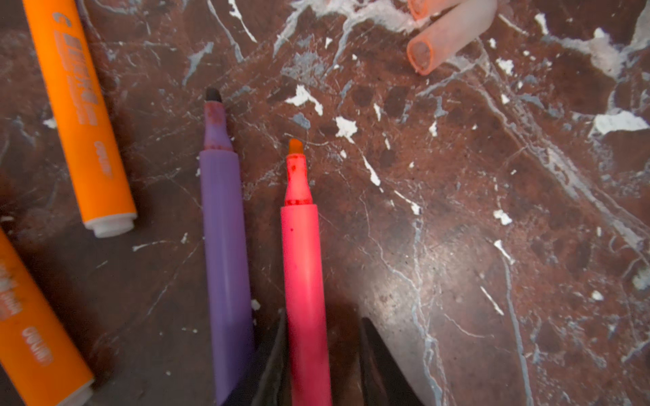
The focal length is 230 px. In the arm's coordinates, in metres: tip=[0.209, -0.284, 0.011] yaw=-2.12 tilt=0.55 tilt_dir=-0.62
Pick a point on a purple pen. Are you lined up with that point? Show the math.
Purple pen: pixel (226, 263)
Where the gripper would land: (322, 333)
Gap right in the picture ≈ -0.036 m
Gap up in the picture ≈ 0.028 m
Picture right, in the arm's axes = (cos(yaw), sin(yaw)) = (cos(-2.12), sin(-2.12)) = (-0.522, -0.853)
Picture up, in the arm's axes = (-sin(yaw), cos(yaw)) = (0.853, -0.522)
Move = gap right × picture right + gap up × picture up = -0.036 × (-0.522, -0.853) + 0.028 × (0.853, -0.522) = (0.043, 0.016) m
Target = tip + move = (0.209, -0.284) + (0.043, 0.016) = (0.252, -0.268) m
Length of the move = √(0.043² + 0.016²) = 0.046 m
Lined up (within 0.02 m)? 0.046 ≥ 0.02, so no
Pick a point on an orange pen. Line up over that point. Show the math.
Orange pen: pixel (105, 200)
Where the gripper would land: (322, 333)
Gap right in the picture ≈ -0.082 m
Gap up in the picture ≈ 0.051 m
Picture right, in the arm's axes = (cos(yaw), sin(yaw)) = (cos(-2.12), sin(-2.12)) = (-0.522, -0.853)
Picture up, in the arm's axes = (-sin(yaw), cos(yaw)) = (0.853, -0.522)
Move = gap right × picture right + gap up × picture up = -0.082 × (-0.522, -0.853) + 0.051 × (0.853, -0.522) = (0.086, 0.043) m
Target = tip + move = (0.209, -0.284) + (0.086, 0.043) = (0.295, -0.241) m
Length of the move = √(0.086² + 0.043²) = 0.096 m
Lined up to begin with (within 0.02 m)? 0.096 ≥ 0.02, so no
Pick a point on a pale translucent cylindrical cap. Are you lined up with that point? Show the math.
Pale translucent cylindrical cap: pixel (466, 21)
Where the gripper would land: (322, 333)
Gap right in the picture ≈ 0.062 m
Gap up in the picture ≈ 0.122 m
Picture right, in the arm's axes = (cos(yaw), sin(yaw)) = (cos(-2.12), sin(-2.12)) = (-0.522, -0.853)
Picture up, in the arm's axes = (-sin(yaw), cos(yaw)) = (0.853, -0.522)
Move = gap right × picture right + gap up × picture up = 0.062 × (-0.522, -0.853) + 0.122 × (0.853, -0.522) = (0.072, -0.117) m
Target = tip + move = (0.209, -0.284) + (0.072, -0.117) = (0.281, -0.401) m
Length of the move = √(0.072² + (-0.117)²) = 0.137 m
Lined up (within 0.02 m)? 0.137 ≥ 0.02, so no
